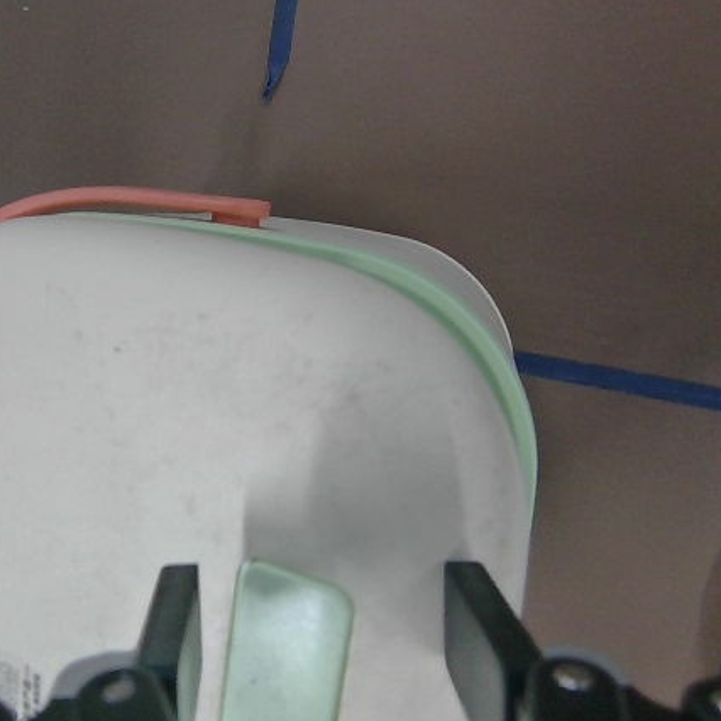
<question>What's the approach-axis offset to the pale green rectangular button at (288, 649) from the fingertips, in cm? Number only.</question>
<answer>2.6</answer>
<question>If I wanted my jaws lined up with the pale green rectangular button at (288, 649), how far would I slide sideways, in cm? Number only. Use signs: + is right.</question>
<answer>-0.6</answer>
<question>Does pointing the jaws straight at the pale green rectangular button at (288, 649) require an upward or a downward shift in the gripper camera image?</question>
<answer>down</answer>
